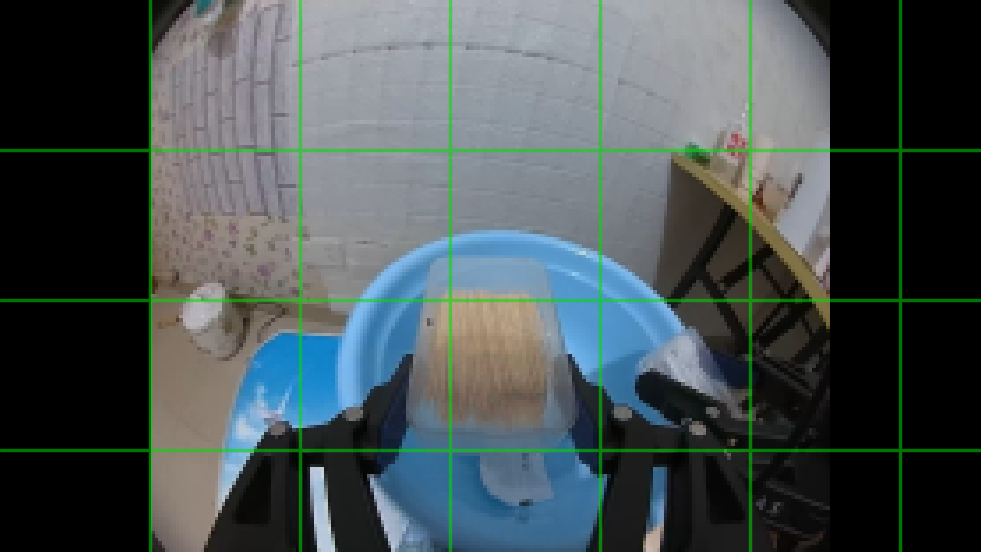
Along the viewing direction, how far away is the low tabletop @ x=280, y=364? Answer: 20.0cm.
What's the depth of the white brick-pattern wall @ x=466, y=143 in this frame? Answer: 50.3cm.
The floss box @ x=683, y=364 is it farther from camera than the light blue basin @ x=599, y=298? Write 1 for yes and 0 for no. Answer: 0
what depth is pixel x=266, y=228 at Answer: 59.8cm.
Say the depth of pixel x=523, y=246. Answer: 25.0cm.
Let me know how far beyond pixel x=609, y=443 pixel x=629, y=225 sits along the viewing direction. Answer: 56.4cm.
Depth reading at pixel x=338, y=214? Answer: 59.1cm.
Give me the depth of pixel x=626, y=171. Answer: 53.3cm.
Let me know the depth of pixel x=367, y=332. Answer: 15.5cm.
